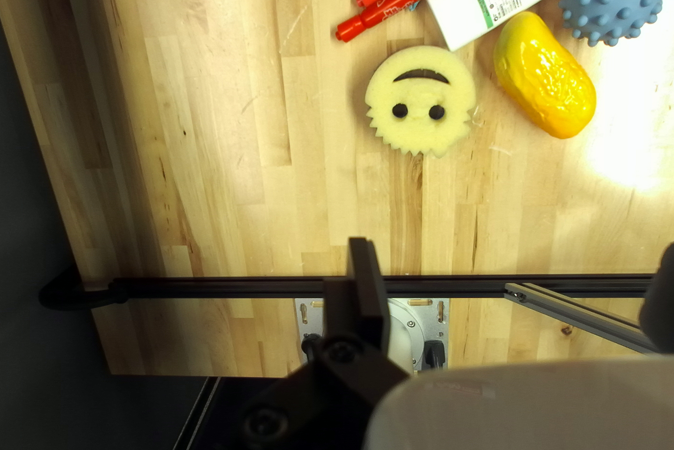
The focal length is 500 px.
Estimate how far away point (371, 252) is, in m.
0.133
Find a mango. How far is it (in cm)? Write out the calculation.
Pixel: (549, 80)
Opposite edges: (502, 30), (584, 127)
Span in the image = √((584 - 502)² + (127 - 30)²) = 127 px
Real span ≈ 11.4 cm
Distance from the camera = focal length × real span / span in the image = 500 × 11.4 / 127 = 44.9 cm
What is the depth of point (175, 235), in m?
0.610
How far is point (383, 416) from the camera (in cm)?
7.5
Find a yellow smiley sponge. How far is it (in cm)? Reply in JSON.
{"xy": [423, 94], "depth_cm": 46.7}
